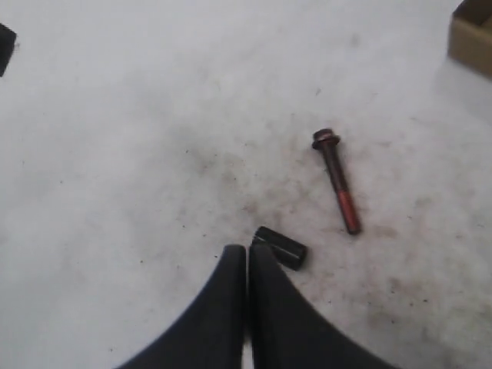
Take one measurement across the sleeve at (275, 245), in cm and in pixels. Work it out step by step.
True size: about 3.8 cm
Endpoints: (254, 235), (305, 260)
Size in the image = sqrt((305 - 254)^2 + (260 - 235)^2) = 57 px
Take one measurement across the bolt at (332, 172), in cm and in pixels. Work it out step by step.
True size: about 7.6 cm
Endpoints: (322, 129), (347, 231)
Size in the image = sqrt((347 - 322)^2 + (231 - 129)^2) = 105 px
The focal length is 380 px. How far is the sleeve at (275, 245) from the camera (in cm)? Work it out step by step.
Distance from the camera = focal length * true size / size in the image = 380 * 3.8 / 57 = 25.3 cm
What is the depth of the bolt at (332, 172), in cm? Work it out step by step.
Distance from the camera = focal length * true size / size in the image = 380 * 7.6 / 105 = 27.5 cm
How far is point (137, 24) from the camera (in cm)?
42.4
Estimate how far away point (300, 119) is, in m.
0.306
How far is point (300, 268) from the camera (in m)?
0.261
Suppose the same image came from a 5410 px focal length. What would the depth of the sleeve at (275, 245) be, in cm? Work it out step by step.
Distance from the camera = focal length * true size / size in the image = 5410 * 3.8 / 57 = 360.7 cm
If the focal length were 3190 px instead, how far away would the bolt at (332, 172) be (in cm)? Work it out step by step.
Distance from the camera = focal length * true size / size in the image = 3190 * 7.6 / 105 = 230.9 cm
